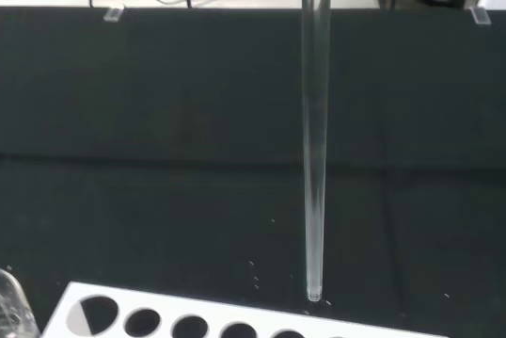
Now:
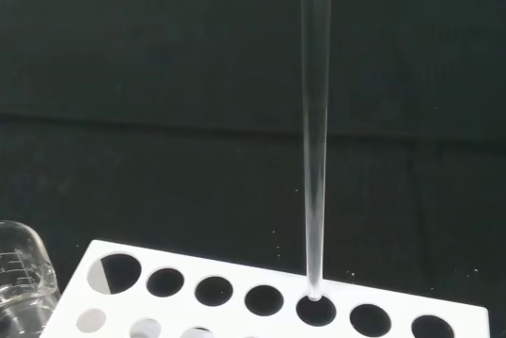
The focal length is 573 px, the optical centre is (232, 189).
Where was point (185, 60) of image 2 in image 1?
[163, 94]
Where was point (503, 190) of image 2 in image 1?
[472, 216]
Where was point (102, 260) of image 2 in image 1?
[81, 302]
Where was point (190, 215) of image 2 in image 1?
[169, 249]
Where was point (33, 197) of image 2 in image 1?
[14, 235]
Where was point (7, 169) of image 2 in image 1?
out of view
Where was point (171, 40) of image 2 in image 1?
[149, 75]
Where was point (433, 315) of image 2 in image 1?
out of view
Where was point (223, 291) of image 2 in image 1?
[199, 329]
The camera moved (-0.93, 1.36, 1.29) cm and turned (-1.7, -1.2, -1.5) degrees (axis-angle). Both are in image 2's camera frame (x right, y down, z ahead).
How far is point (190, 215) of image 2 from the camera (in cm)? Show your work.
Match in image 1: (169, 249)
Lens distortion: small
With the camera's turn undone = (169, 249) rotated by (1.7, 1.2, 1.5) degrees = (180, 230)
Shift in y = 230 - 215 = 15 px
Pixels from centre = 230 - 189 = 41 px
Depth = (focal length * move down - pixels from centre * move ahead) / shift = (573 * 1.36 - 41 * 1.29) / 15 = (779.28 - 52.89) / 15 = 726.39 / 15 = 48.4 cm
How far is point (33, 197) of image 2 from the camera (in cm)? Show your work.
Match in image 1: (14, 235)
Lens distortion: small
With the camera's turn undone = (14, 235) rotated by (1.7, 1.2, 1.5) degrees = (27, 212)
Shift in y = 212 - 197 = 15 px
Pixels from centre = 212 - 189 = 23 px
Depth = (focal length * move down - pixels from centre * move ahead) / shift = (573 * 1.36 - 23 * 1.29) / 15 = (779.28 - 29.67) / 15 = 749.61 / 15 = 50.0 cm
